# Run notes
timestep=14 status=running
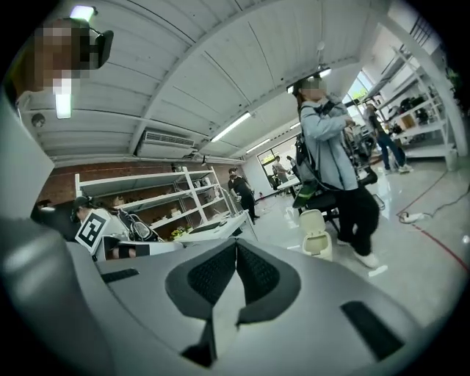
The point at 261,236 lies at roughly 2.07 m from the camera.
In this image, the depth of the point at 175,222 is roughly 2.27 m.
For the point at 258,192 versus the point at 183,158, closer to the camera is the point at 183,158.
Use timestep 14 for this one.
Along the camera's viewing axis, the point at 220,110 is 2.33 m out.
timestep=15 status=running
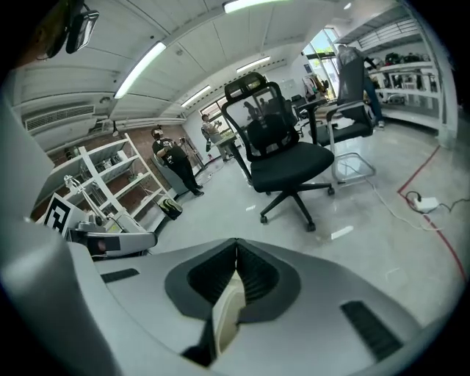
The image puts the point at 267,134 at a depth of 0.86 m.
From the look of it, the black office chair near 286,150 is 0.81 m from the camera.
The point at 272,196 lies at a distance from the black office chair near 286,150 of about 0.53 m.
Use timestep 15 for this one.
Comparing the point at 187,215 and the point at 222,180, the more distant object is the point at 222,180.
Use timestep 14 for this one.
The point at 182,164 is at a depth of 3.22 m.
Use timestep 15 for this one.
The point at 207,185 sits 2.63 m from the camera.
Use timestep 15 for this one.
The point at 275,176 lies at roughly 0.59 m from the camera.
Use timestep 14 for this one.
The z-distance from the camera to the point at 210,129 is 2.91 m.
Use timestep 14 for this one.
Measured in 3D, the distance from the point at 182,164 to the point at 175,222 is 1.80 m.
